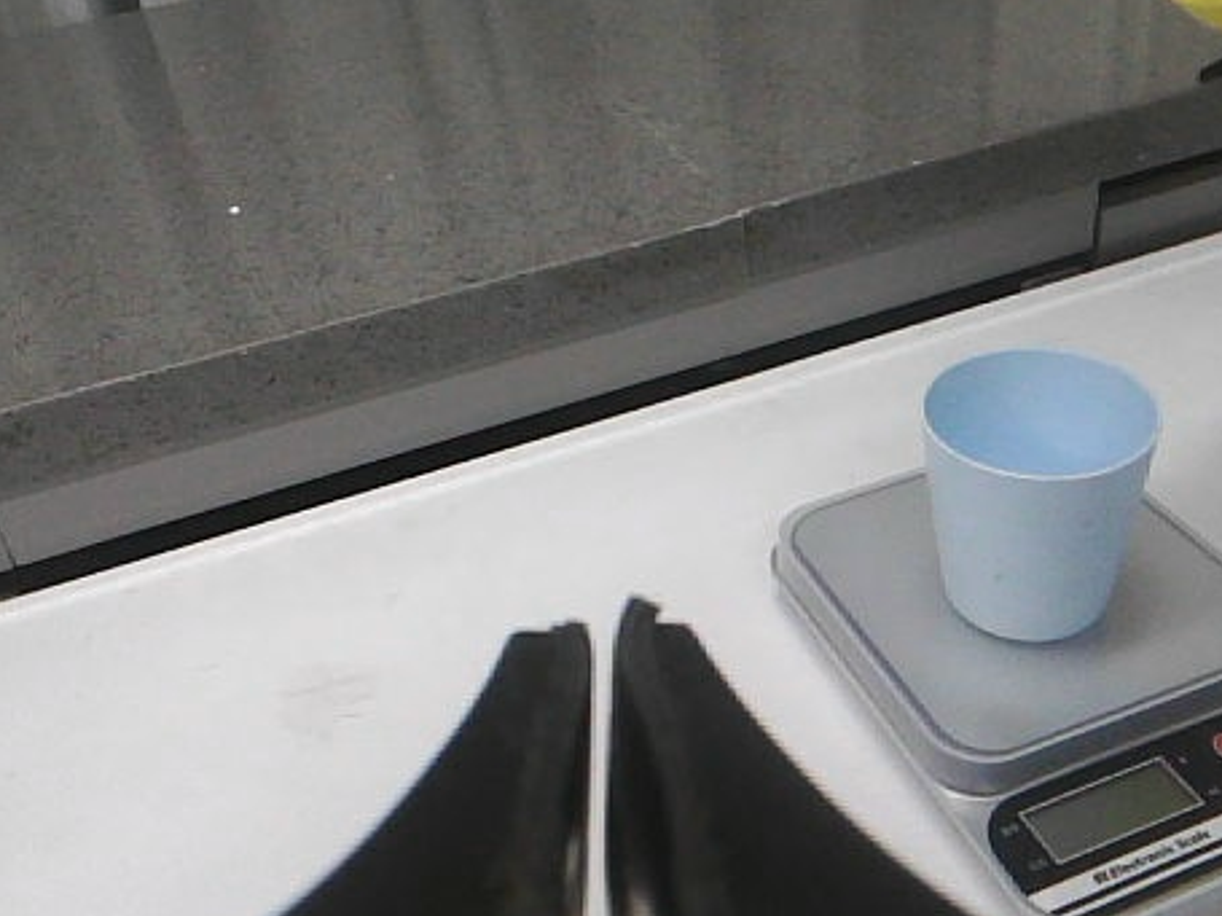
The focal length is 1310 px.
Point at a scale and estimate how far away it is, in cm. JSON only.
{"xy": [1156, 769], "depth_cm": 43.3}
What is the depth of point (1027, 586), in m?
0.44
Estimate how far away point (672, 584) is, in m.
0.57
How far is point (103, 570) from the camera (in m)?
0.62
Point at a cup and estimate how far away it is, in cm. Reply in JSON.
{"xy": [1040, 439], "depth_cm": 47.3}
